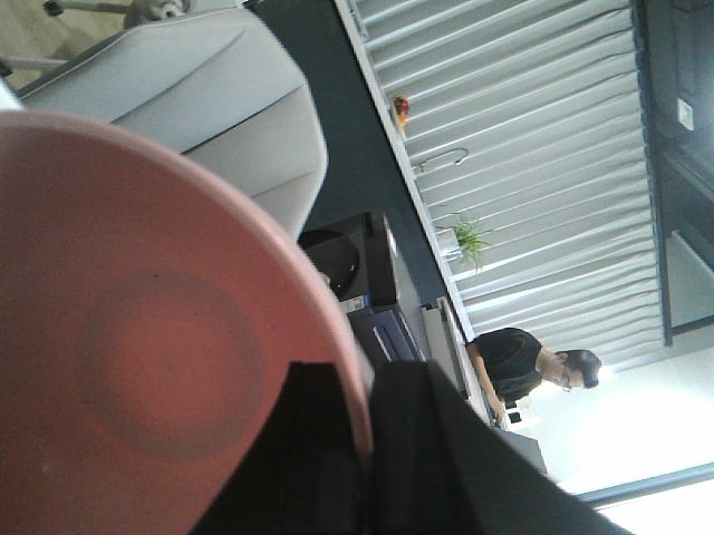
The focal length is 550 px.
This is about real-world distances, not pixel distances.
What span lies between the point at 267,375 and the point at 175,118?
2.930 ft

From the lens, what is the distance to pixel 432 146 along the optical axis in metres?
3.68

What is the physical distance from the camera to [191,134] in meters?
0.99

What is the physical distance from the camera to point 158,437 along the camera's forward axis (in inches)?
6.73

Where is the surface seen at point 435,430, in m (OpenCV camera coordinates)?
(0.014, 0.030, 0.092)

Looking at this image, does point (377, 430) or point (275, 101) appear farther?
point (275, 101)

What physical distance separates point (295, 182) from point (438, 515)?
1.01 meters

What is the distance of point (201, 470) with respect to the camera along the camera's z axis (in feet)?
0.55

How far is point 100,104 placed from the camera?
2.865 feet

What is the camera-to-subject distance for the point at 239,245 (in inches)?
5.48

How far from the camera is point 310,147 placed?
42.52 inches

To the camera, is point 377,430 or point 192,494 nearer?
point 377,430

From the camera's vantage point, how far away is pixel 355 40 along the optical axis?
2978 millimetres

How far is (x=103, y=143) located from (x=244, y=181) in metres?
0.94

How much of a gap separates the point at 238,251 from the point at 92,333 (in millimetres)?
61

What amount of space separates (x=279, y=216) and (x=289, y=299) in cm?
91.7

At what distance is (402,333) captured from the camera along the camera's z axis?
184.7 cm

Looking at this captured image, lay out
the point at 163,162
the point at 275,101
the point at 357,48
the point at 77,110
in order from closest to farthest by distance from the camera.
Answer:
the point at 163,162, the point at 77,110, the point at 275,101, the point at 357,48

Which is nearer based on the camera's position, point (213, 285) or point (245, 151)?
point (213, 285)

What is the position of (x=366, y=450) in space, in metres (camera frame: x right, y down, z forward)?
(0.002, 0.033, 0.092)

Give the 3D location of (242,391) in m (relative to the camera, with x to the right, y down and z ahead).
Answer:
(-0.033, 0.041, 0.164)

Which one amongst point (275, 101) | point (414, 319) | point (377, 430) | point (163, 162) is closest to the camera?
point (377, 430)

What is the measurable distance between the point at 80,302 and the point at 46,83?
786 mm
